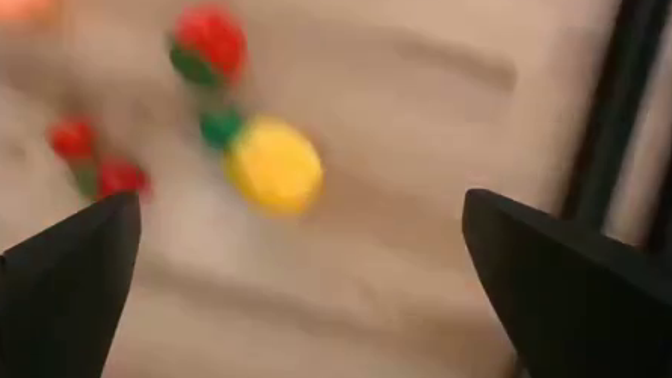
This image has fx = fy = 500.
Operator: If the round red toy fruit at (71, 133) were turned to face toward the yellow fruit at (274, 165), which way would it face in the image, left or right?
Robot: right
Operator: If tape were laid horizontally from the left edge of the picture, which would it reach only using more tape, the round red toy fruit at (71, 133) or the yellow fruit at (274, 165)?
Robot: the yellow fruit
